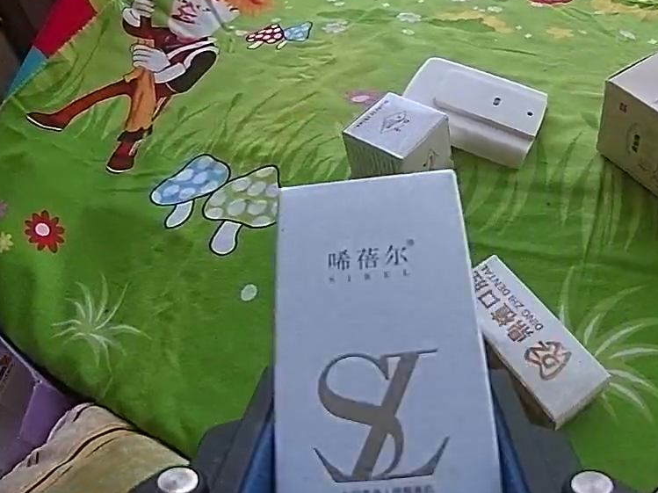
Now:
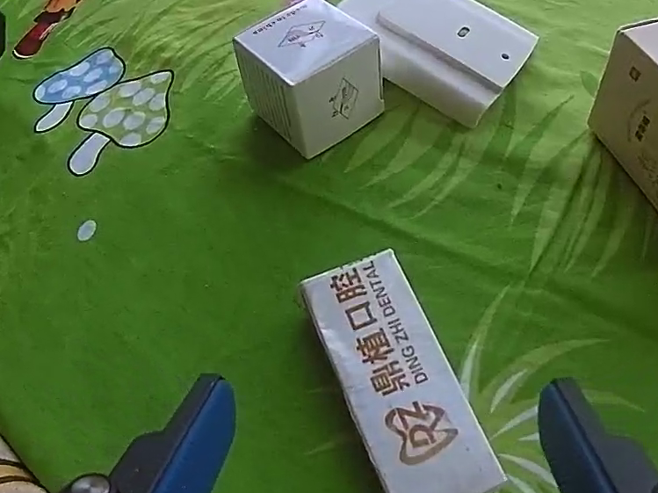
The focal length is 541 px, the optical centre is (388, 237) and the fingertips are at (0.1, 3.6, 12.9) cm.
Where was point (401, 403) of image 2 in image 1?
[531, 344]
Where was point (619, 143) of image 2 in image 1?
[622, 157]
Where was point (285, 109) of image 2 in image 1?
[395, 177]
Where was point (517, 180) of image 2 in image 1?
[559, 197]
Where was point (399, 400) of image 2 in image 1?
[529, 342]
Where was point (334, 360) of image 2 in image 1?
[479, 329]
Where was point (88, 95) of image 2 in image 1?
[204, 193]
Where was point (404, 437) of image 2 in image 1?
[539, 364]
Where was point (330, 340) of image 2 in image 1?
[473, 317]
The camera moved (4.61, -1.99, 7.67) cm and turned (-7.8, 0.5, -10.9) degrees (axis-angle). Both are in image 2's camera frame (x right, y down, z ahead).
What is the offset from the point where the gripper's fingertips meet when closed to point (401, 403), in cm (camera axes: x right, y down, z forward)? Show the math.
Match in image 1: (531, 344)
Lens distortion: small
Without the rotation = (531, 344) rotated by (7.8, -0.5, 10.9) degrees = (508, 293)
Parallax in y = 293 - 403 = -110 px
Pixels from centre = 293 - 237 = 56 px
Depth = (focal length * move down - pixels from centre * move ahead) / parallax = (541 * (-1.99) - 56 * 7.67) / (-110) = (-1076.59 - 429.52) / (-110) = -1506.11 / (-110) = 13.7 cm
Right of the camera = (x - centre x) * depth / focal length = (401 - 388) * 13.7 / 541 = 0.3 cm
Down from the camera = (y - centre y) * depth / focal length = (403 - 237) * 13.7 / 541 = 4.2 cm
From the fingertips = (right, down, depth) - fingertips = (0.3, 4.2, 13.7) - (0.1, 3.6, 12.9) = (0.2, 0.6, 0.8) cm
Would the fingertips close on that exact spot? maybe
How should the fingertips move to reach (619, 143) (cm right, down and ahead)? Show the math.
Match in image 1: (622, 157)
Lens distortion: too large to triangulate
Estimated depth ≈ 18.9 cm
Right of the camera ≈ 8.7 cm
Down from the camera ≈ -3.5 cm
From the fingertips = (right, down, depth) - fingertips = (8.7, -3.5, 18.9) - (0.1, 3.6, 12.9) = (8.6, -7.1, 6.0) cm
Would the fingertips close on that exact spot? no
